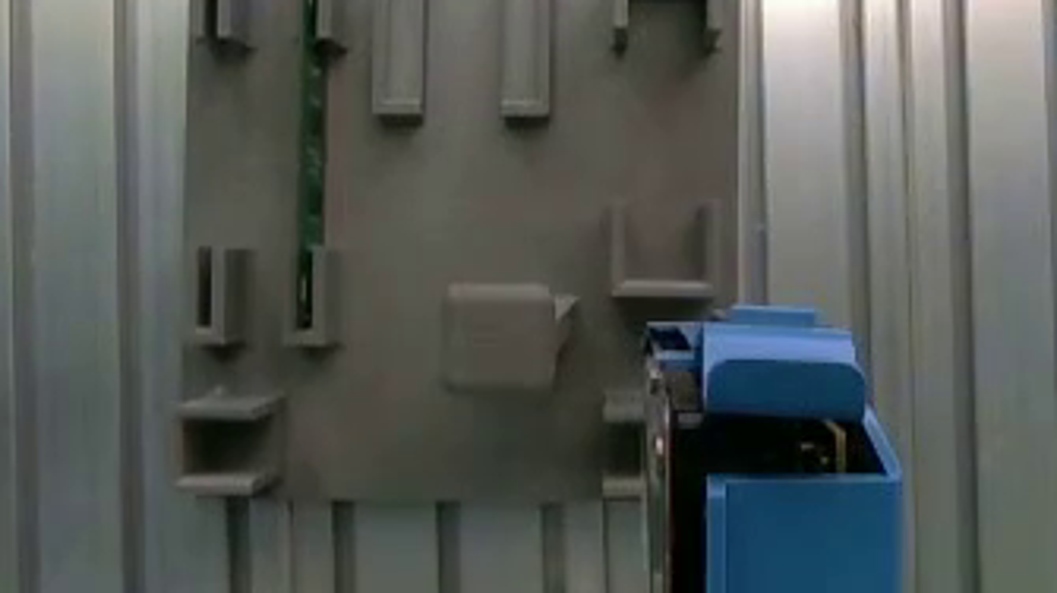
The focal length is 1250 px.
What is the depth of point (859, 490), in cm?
11.8
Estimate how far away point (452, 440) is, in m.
0.466
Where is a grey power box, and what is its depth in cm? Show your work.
Position in the image: (462, 134)
Edges: (188, 208), (740, 218)
Span in the image = √((740 − 188)² + (218 − 208)²) = 552 px
Actual span ≈ 20.5 cm
Depth = focal length × actual span ÷ span in the image = 1250 × 20.5 ÷ 552 = 46.4 cm
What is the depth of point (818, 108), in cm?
48.1
